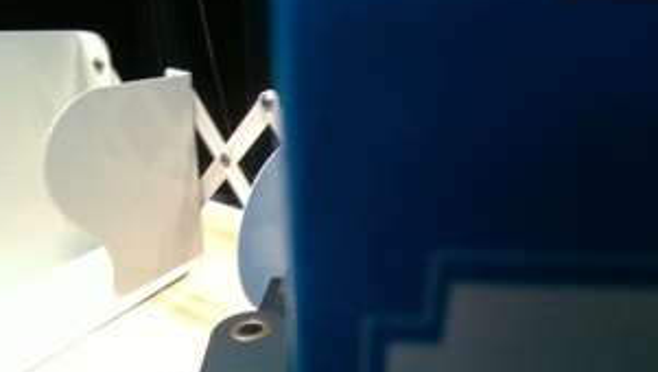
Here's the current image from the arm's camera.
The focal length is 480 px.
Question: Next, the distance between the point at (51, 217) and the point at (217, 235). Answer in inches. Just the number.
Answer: 5

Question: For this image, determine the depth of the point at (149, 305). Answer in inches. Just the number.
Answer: 14

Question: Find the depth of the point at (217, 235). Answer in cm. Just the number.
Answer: 44

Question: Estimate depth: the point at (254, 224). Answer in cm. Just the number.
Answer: 19

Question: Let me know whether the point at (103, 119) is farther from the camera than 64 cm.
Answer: No

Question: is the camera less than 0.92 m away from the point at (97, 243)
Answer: Yes

